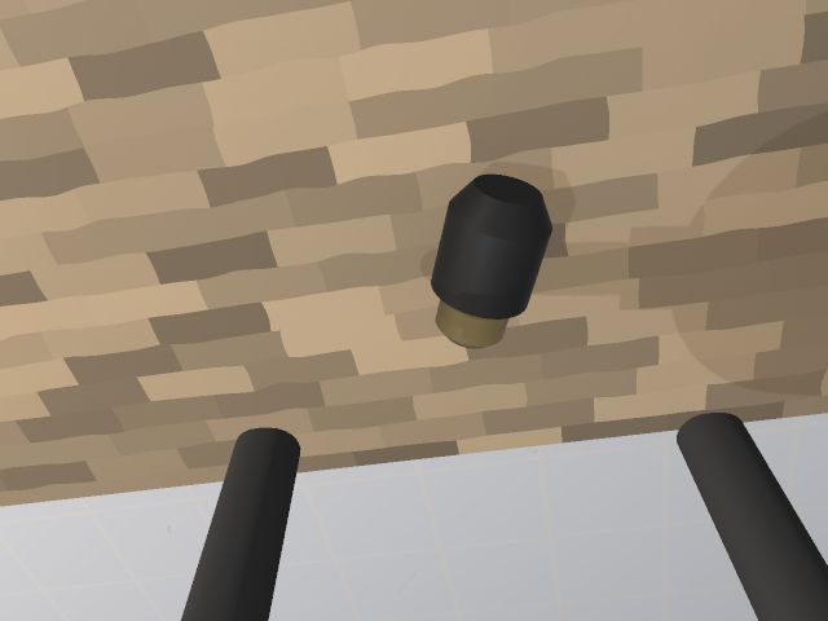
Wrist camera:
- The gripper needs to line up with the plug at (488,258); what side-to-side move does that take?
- Right 0.003 metres
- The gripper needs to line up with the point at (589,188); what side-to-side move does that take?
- Right 0.031 metres
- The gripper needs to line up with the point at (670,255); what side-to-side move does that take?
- Right 0.056 metres
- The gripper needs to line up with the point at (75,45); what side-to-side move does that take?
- Left 0.092 metres
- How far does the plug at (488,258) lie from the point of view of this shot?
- 0.154 metres
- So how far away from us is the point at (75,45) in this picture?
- 0.156 metres
